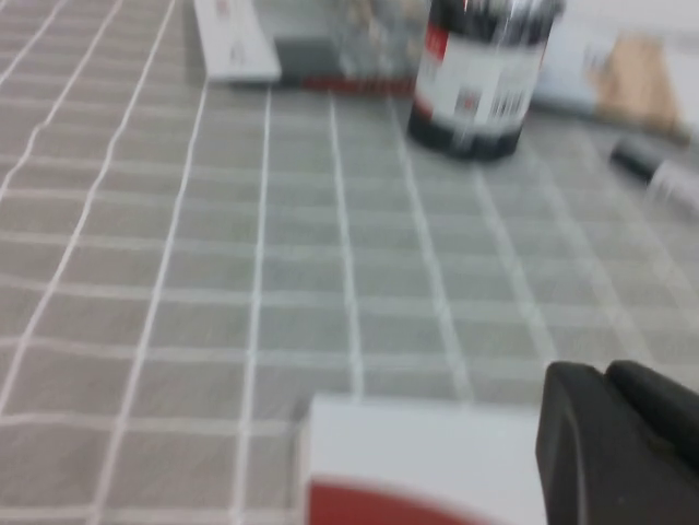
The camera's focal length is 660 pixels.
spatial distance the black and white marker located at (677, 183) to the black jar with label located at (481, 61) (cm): 16.8
